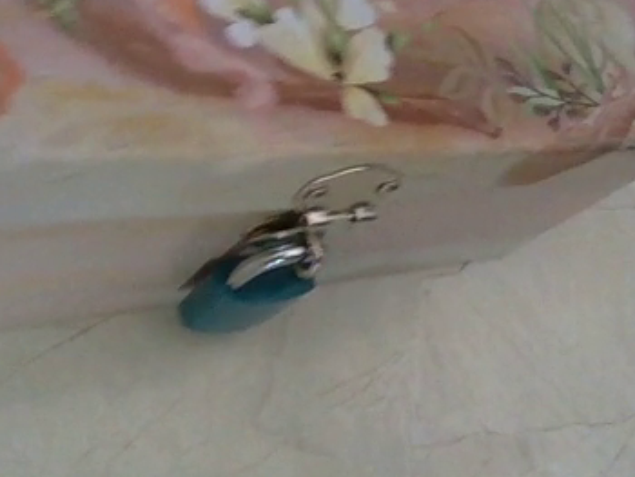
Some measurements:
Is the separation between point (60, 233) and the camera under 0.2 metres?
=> Yep
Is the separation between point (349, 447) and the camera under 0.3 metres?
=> Yep
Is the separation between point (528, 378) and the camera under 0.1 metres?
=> Nope
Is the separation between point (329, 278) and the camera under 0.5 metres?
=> Yep
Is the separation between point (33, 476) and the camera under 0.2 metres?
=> Yep
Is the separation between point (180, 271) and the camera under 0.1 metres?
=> Nope
